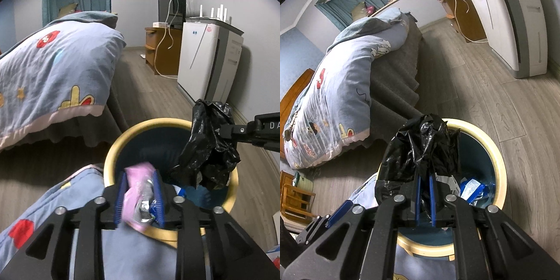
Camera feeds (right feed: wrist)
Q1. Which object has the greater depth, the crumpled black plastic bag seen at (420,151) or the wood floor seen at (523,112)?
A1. The wood floor, I'd say.

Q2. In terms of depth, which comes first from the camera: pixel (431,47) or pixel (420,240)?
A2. That's pixel (420,240).

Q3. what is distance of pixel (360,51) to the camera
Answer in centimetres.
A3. I'd estimate 24.6cm.

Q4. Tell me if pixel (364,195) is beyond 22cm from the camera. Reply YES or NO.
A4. YES

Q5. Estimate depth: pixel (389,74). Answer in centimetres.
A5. Depth: 43.1cm.

